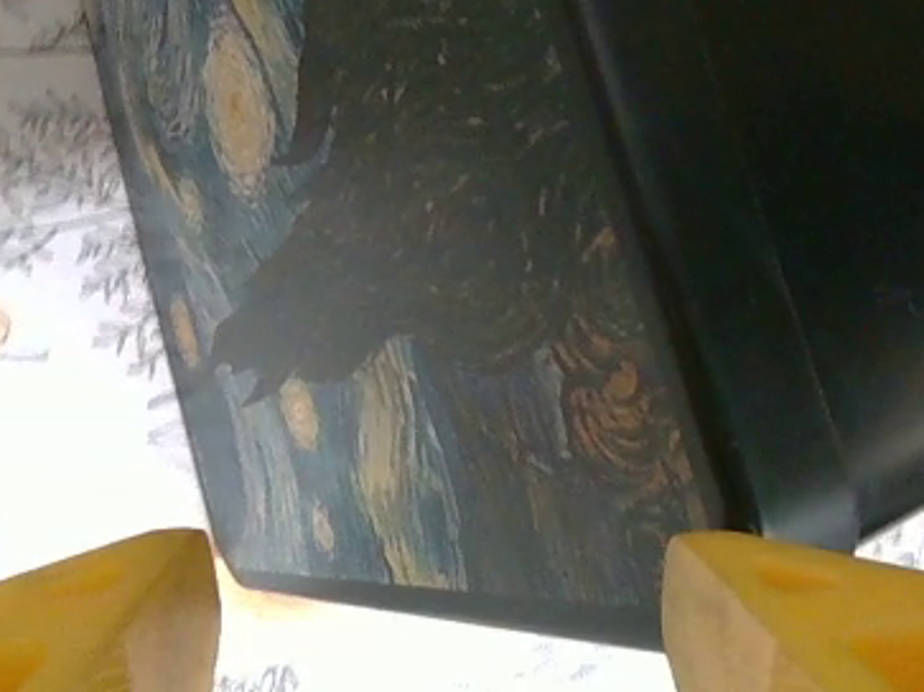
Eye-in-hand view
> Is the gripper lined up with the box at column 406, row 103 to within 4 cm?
yep
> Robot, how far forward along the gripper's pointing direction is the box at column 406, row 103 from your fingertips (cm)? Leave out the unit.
5.3
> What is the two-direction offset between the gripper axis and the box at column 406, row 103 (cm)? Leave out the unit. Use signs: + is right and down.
(-1.0, -2.7)
